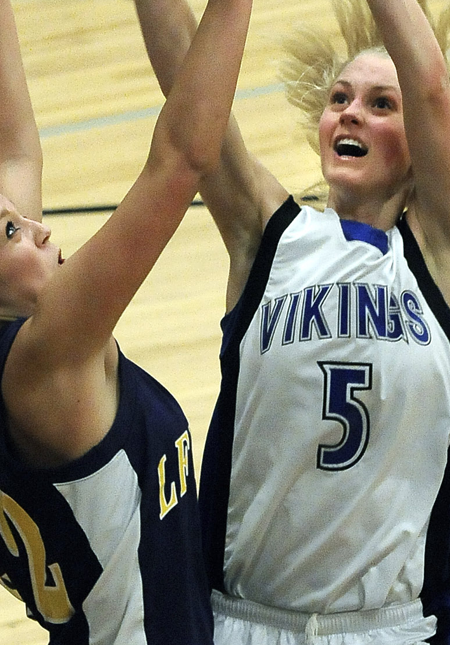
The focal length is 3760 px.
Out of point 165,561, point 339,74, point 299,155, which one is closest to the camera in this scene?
point 165,561

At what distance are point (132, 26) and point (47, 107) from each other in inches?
52.2

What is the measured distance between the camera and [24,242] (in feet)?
18.7

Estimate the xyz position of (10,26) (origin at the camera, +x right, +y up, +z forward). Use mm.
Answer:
(-372, 514, 6513)

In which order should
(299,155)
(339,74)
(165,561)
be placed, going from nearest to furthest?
(165,561)
(339,74)
(299,155)

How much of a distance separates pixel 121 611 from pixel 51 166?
289 inches

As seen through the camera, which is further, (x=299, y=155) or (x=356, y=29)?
(x=299, y=155)

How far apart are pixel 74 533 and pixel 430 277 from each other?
0.93 meters

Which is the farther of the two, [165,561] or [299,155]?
[299,155]

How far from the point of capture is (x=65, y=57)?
46.9 feet

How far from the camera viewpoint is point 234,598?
6047 mm

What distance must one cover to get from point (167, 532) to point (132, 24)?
9.36m

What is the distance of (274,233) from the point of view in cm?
619

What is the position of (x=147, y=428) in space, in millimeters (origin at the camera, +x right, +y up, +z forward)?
(-115, -156, 5571)

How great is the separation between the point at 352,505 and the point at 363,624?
0.71ft

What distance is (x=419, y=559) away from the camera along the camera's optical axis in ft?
19.4

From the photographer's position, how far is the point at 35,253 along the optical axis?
569 centimetres

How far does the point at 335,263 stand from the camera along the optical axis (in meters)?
6.04

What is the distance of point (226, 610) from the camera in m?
6.02

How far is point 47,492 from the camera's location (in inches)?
212

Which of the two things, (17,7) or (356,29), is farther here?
(17,7)

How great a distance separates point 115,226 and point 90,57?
9180mm

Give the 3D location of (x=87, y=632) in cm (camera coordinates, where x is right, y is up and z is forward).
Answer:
(-20, -46, 559)
